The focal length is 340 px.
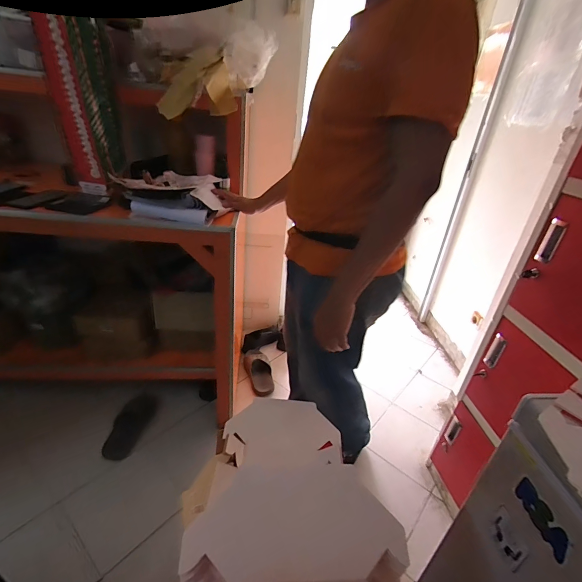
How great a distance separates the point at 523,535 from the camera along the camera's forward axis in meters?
0.514

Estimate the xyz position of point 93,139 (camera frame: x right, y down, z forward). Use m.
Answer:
(-0.530, -0.408, 0.909)

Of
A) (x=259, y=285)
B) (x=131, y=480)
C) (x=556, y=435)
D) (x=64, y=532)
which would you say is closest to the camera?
(x=556, y=435)

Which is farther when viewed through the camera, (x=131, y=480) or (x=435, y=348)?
(x=435, y=348)

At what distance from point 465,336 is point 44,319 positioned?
187.7 centimetres

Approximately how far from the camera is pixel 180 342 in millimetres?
1314

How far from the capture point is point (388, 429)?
1.369 metres

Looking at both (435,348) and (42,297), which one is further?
(435,348)

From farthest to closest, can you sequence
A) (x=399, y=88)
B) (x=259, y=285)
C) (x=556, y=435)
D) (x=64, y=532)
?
1. (x=259, y=285)
2. (x=64, y=532)
3. (x=399, y=88)
4. (x=556, y=435)

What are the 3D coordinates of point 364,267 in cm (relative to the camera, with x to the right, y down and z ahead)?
(16.1, -5.2, 73.8)

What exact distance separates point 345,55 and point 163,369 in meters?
1.215

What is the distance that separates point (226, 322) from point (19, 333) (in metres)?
0.796

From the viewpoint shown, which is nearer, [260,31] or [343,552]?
[343,552]

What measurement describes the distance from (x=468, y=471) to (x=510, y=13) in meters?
1.817

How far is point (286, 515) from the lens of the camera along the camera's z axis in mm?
730

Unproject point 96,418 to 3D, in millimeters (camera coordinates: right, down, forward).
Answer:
(-730, 480, 1272)

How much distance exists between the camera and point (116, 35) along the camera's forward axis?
3.423 ft

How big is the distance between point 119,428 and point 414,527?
1053 millimetres

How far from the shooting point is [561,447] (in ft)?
1.505

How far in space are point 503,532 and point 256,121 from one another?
57.96 inches

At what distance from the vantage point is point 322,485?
2.523 feet

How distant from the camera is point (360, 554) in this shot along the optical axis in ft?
2.321

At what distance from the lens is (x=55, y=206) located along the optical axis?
2.915 feet
